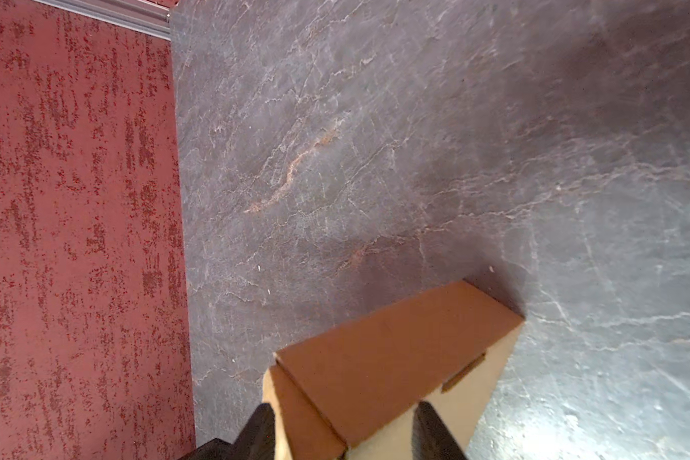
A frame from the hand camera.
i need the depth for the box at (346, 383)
11.4 cm
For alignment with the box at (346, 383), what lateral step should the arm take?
right by 0.4 cm
